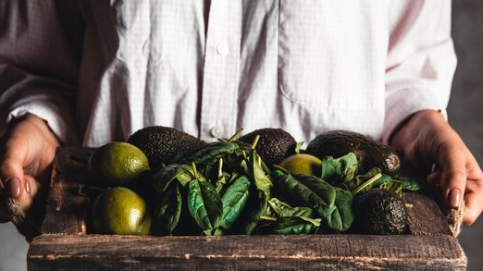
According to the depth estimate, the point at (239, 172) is 103.6 centimetres from the camera.
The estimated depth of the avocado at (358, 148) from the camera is 110.0 centimetres.
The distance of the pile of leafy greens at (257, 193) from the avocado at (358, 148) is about 14.7 centimetres.
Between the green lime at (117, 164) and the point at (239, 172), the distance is 12.0 centimetres.
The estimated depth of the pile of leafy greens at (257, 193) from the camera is 101.2 centimetres.
